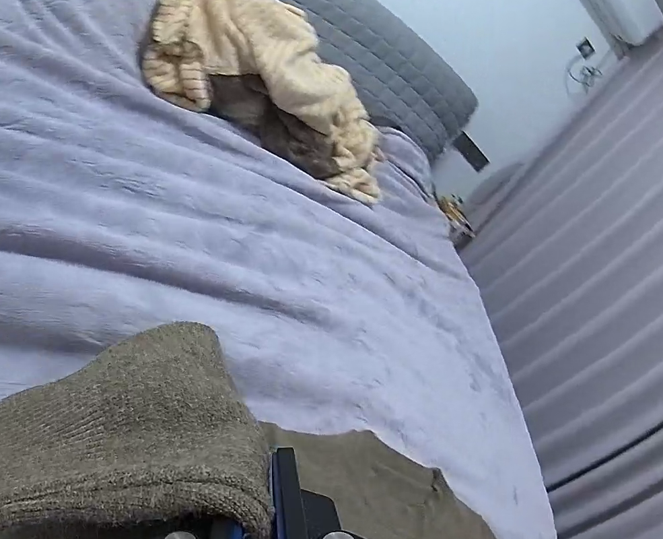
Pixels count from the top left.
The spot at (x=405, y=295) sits 72cm from the camera.
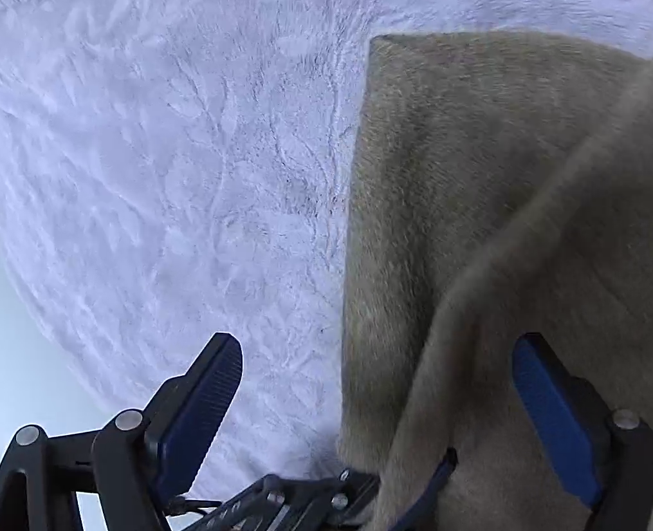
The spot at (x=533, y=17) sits 10cm from the camera.
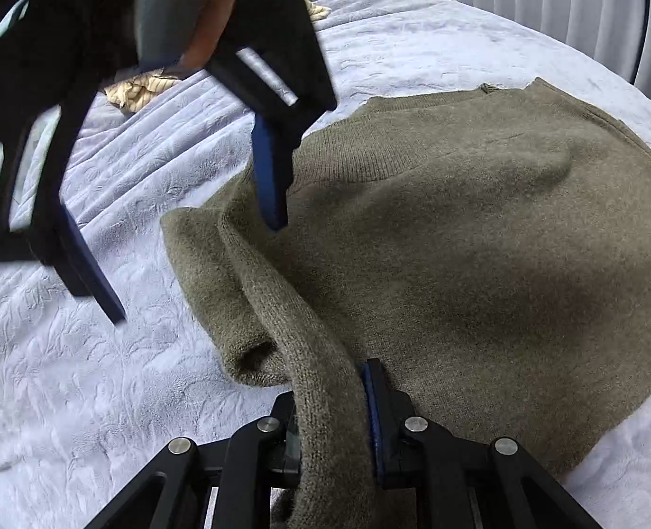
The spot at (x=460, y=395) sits 9cm from the camera.
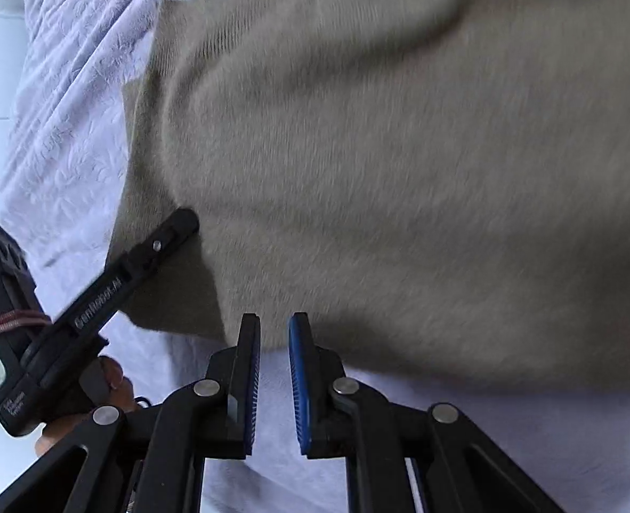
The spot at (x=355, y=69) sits 14cm from the camera.
